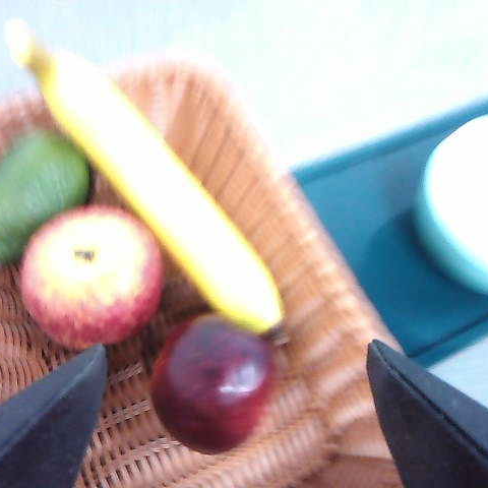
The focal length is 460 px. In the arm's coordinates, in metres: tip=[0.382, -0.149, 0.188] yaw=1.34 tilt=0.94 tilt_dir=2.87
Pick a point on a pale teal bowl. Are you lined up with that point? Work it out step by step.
Pale teal bowl: pixel (487, 195)
Going straight down, the gripper lands at: (231, 434)
Error right in the image ~ 0.195 m
Error up in the image ~ 0.179 m
Image right, in the arm's axes = (cos(yaw), sin(yaw)) = (cos(1.34), sin(1.34)) = (0.229, 0.973)
Image up, in the arm's axes = (-sin(yaw), cos(yaw)) = (-0.973, 0.229)
Move = error right * image right + error up * image up = 0.195 * (0.229, 0.973) + 0.179 * (-0.973, 0.229) = (-0.130, 0.231) m
New position = tip + move = (0.382, -0.149) + (-0.130, 0.231) = (0.252, 0.082) m
Length of the move = sqrt((-0.130)**2 + 0.231**2) = 0.265 m
Lined up (within 0.02 m)? 0.265 >= 0.02, so no
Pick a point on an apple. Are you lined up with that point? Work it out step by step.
Apple: pixel (92, 269)
Going straight down, the gripper lands at: (231, 434)
Error right in the image ~ -0.066 m
Error up in the image ~ 0.067 m
Image right, in the arm's axes = (cos(yaw), sin(yaw)) = (cos(1.34), sin(1.34)) = (0.229, 0.973)
Image up, in the arm's axes = (-sin(yaw), cos(yaw)) = (-0.973, 0.229)
Move = error right * image right + error up * image up = -0.066 * (0.229, 0.973) + 0.067 * (-0.973, 0.229) = (-0.080, -0.049) m
New position = tip + move = (0.382, -0.149) + (-0.080, -0.049) = (0.302, -0.198) m
Length of the move = sqrt((-0.080)**2 + (-0.049)**2) = 0.094 m
Lined up (within 0.02 m)? 0.094 >= 0.02, so no
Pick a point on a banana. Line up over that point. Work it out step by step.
Banana: pixel (94, 112)
Going straight down, the gripper lands at: (231, 434)
Error right in the image ~ -0.076 m
Error up in the image ~ 0.156 m
Image right, in the arm's axes = (cos(yaw), sin(yaw)) = (cos(1.34), sin(1.34)) = (0.229, 0.973)
Image up, in the arm's axes = (-sin(yaw), cos(yaw)) = (-0.973, 0.229)
Move = error right * image right + error up * image up = -0.076 * (0.229, 0.973) + 0.156 * (-0.973, 0.229) = (-0.169, -0.038) m
New position = tip + move = (0.382, -0.149) + (-0.169, -0.038) = (0.213, -0.187) m
Length of the move = sqrt((-0.169)**2 + (-0.038)**2) = 0.173 m
Already lined up (within 0.02 m)? 0.173 >= 0.02, so no
